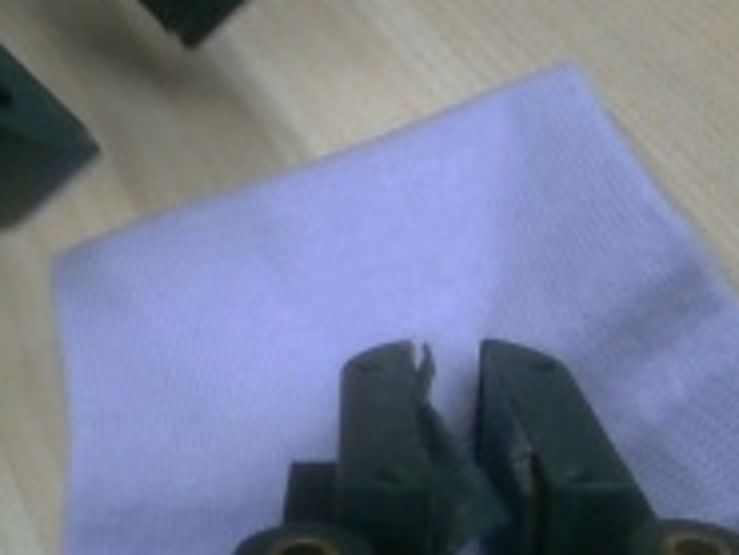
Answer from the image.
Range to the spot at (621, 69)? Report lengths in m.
Seen from the camera, the spot at (621, 69) lies at a depth of 0.150 m.

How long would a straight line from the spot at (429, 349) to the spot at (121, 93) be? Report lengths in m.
The distance of the spot at (429, 349) from the spot at (121, 93) is about 0.094 m.

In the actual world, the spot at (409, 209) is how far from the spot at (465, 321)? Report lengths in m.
Between the spot at (409, 209) and the spot at (465, 321), the distance is 0.021 m.

